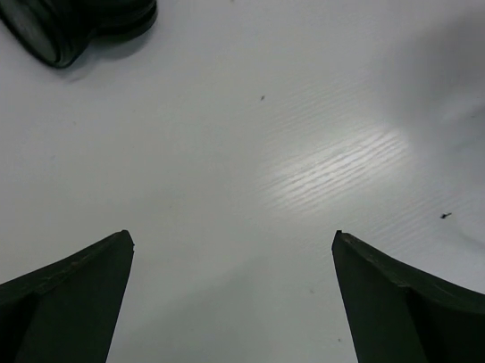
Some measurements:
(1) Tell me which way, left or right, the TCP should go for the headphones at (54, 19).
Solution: left
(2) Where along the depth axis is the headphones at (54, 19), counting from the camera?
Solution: roughly 242 millimetres
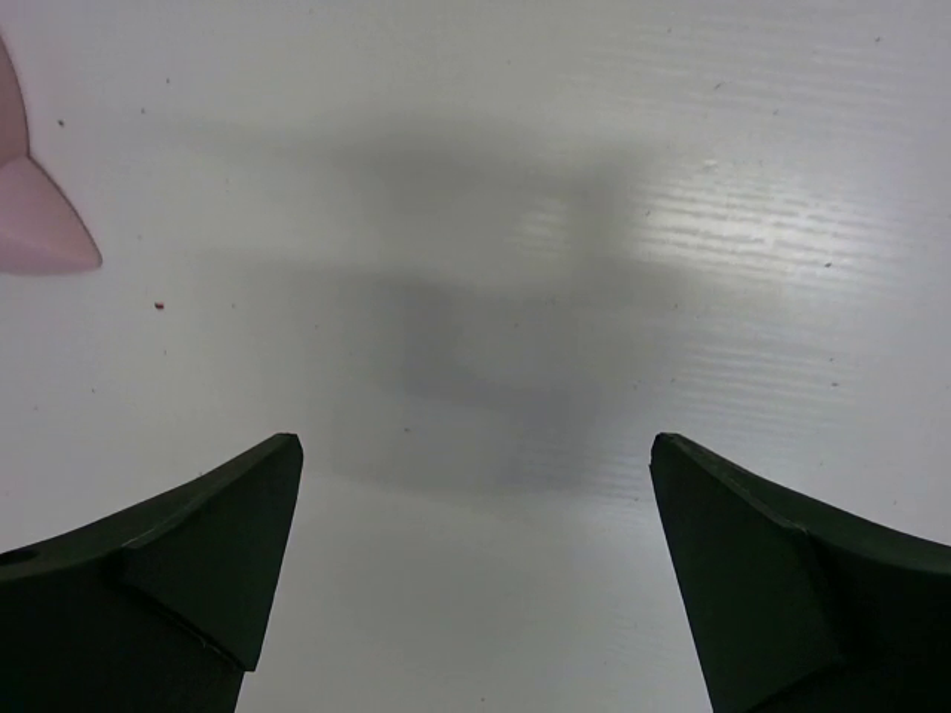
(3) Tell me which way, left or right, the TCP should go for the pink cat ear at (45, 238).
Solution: left
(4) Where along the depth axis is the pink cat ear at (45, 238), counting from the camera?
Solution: roughly 257 millimetres
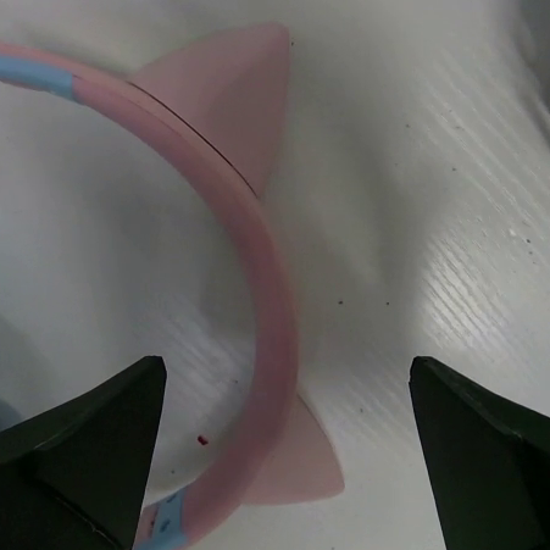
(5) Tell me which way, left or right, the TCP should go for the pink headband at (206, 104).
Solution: left
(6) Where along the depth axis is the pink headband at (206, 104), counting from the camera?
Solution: roughly 151 millimetres
